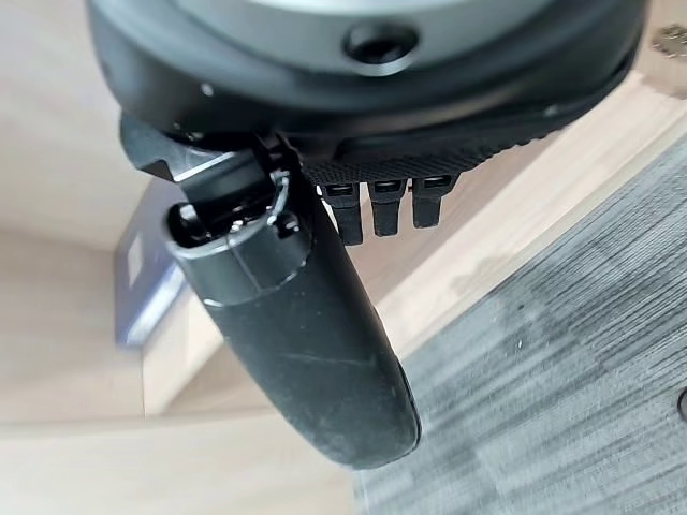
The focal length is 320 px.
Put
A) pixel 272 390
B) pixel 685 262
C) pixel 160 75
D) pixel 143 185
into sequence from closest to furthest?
pixel 160 75, pixel 272 390, pixel 685 262, pixel 143 185

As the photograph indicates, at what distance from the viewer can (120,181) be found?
1.784ft

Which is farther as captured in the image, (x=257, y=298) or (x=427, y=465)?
(x=427, y=465)

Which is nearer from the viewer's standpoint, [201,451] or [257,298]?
[257,298]

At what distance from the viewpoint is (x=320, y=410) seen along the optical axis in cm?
7.2

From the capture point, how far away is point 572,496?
0.475 metres

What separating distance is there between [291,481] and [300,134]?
659mm

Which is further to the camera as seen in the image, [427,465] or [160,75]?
[427,465]

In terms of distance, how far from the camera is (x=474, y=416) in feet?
1.920

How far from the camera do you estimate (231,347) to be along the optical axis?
0.067 meters

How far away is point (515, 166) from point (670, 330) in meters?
0.321

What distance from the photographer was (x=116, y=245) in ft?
2.028

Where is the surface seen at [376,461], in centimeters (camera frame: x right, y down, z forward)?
(0.9, 5.0, 8.5)

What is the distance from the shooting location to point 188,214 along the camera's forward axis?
60 mm

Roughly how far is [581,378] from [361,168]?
590 mm

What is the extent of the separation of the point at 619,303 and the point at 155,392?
69.3cm

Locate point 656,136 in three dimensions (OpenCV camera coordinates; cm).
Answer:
(43.0, -18.0, 43.9)

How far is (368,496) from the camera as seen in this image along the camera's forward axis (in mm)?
694

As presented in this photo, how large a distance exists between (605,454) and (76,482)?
69.5 centimetres

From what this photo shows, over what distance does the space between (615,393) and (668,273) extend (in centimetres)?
18.5

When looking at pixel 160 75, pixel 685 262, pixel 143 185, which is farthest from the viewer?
pixel 143 185

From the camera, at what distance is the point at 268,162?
5.6cm

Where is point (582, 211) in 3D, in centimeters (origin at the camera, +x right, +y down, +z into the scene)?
(36.4, -8.6, 49.2)
